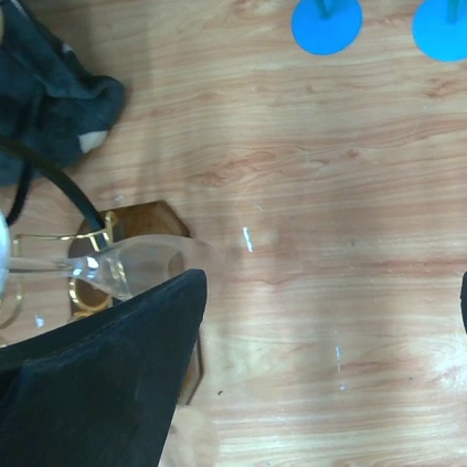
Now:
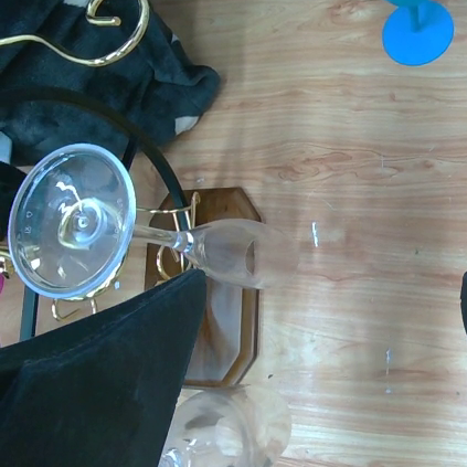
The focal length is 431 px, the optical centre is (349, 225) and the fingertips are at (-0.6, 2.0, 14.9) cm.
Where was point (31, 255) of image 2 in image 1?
out of view
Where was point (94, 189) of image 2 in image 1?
out of view
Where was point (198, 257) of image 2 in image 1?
[110, 283]
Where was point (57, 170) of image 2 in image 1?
out of view
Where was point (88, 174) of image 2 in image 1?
out of view
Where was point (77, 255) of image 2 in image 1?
out of view
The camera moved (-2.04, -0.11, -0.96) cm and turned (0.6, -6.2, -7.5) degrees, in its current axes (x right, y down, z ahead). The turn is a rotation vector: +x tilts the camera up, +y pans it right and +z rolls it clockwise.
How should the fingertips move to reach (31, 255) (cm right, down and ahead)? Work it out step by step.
In image 1: out of view, so can't triangulate
Estimated depth ≈ 19.5 cm
Right of the camera ≈ -14.6 cm
Down from the camera ≈ 1.4 cm
From the fingertips = (right, down, depth) − fingertips = (-14.6, 1.4, 19.5) − (-0.6, 2.0, 14.9) = (-14.0, -0.6, 4.6) cm
Is that point where the fingertips would close? no
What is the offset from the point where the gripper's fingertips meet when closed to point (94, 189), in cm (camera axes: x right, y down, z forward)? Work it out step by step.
In image 1: out of view, so can't triangulate
Estimated depth ≈ 19.8 cm
Right of the camera ≈ -11.9 cm
Down from the camera ≈ -1.7 cm
From the fingertips = (right, down, depth) − fingertips = (-11.9, -1.7, 19.8) − (-0.6, 2.0, 14.9) = (-11.3, -3.7, 4.9) cm
Is that point where the fingertips would close? no
